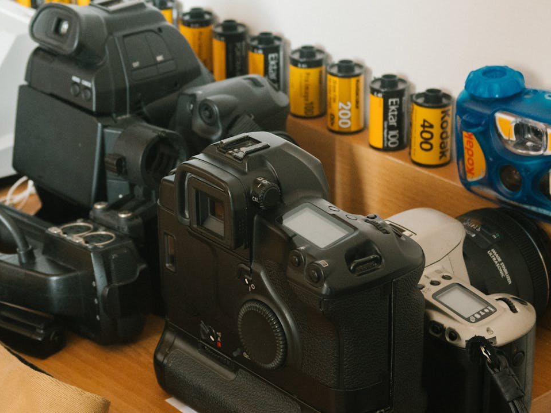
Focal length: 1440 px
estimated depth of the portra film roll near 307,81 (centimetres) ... 94.3
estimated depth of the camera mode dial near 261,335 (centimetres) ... 73.6
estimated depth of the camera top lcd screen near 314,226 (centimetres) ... 71.2
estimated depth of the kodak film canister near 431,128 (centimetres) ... 86.6
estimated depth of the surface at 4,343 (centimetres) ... 86.0
